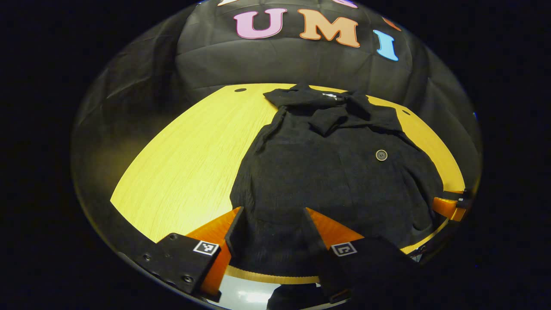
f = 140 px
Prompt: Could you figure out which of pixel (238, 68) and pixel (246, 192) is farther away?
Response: Pixel (238, 68) is further away.

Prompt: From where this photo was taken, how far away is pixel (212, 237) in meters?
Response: Depth: 0.077 m.

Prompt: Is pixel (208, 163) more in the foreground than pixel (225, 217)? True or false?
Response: False.

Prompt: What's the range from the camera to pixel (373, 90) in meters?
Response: 0.535 m or so.

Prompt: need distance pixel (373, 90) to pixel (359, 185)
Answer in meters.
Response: Roughly 0.758 m.

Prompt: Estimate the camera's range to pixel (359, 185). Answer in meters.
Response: Somewhere near 0.150 m.

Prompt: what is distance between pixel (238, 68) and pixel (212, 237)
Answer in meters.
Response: They're about 0.793 m apart.

